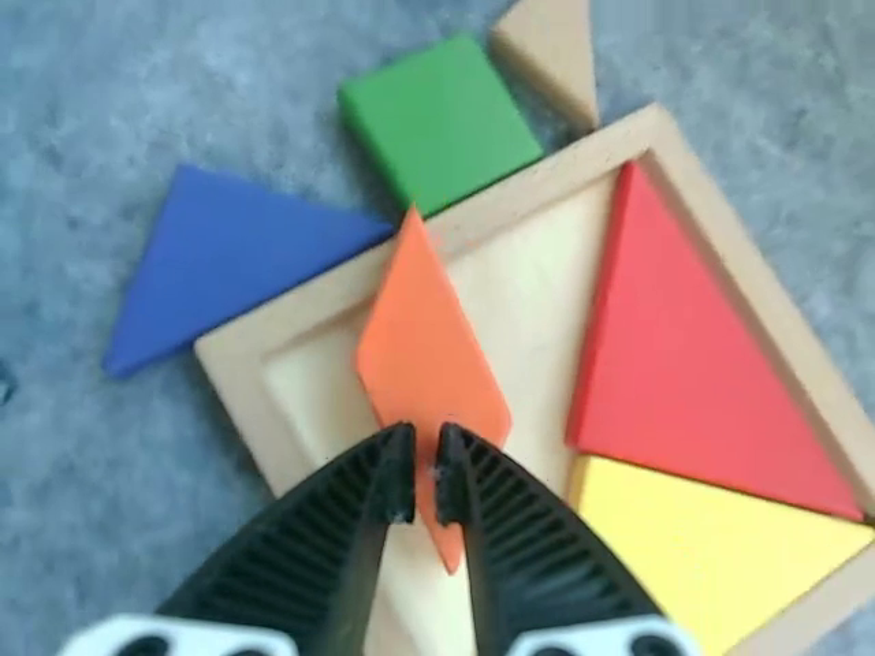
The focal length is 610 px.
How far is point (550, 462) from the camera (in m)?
0.118
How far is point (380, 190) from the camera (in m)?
0.121
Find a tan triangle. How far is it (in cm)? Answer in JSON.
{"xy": [554, 56], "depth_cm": 12.7}
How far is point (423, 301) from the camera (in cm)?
10.8
